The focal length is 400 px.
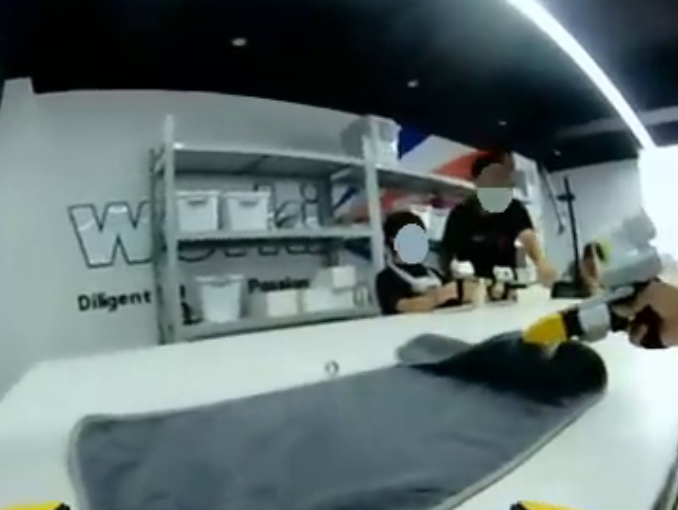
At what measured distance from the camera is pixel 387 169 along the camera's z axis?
317.4 cm

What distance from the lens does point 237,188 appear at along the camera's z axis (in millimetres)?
3086

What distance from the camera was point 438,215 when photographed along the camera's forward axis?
356.0cm

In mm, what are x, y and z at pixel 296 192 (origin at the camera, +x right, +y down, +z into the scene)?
(-354, -540, 3419)

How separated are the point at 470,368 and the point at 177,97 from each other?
3.137 m

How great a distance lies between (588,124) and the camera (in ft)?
14.164

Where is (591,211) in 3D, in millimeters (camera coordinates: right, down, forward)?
(3856, -843, 5257)

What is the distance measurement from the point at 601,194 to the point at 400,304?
16.841 feet

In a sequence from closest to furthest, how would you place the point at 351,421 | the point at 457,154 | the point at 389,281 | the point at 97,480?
1. the point at 97,480
2. the point at 351,421
3. the point at 389,281
4. the point at 457,154

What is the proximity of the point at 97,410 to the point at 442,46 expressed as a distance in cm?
337.2

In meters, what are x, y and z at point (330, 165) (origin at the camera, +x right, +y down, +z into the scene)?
(-0.055, -0.699, 3.102)

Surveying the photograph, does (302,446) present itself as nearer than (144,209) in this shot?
Yes

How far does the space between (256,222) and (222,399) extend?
2.070 m

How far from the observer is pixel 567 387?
417mm

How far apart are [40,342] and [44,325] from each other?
11.9cm

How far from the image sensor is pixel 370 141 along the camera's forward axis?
300.8cm

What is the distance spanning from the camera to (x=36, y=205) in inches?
85.00

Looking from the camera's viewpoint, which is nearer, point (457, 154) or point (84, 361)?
point (84, 361)

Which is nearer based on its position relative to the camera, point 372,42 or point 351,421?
point 351,421

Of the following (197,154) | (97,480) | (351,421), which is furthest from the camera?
(197,154)

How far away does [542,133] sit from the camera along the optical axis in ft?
15.128

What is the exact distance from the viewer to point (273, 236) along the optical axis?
8.291 ft

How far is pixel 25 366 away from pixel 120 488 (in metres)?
2.596
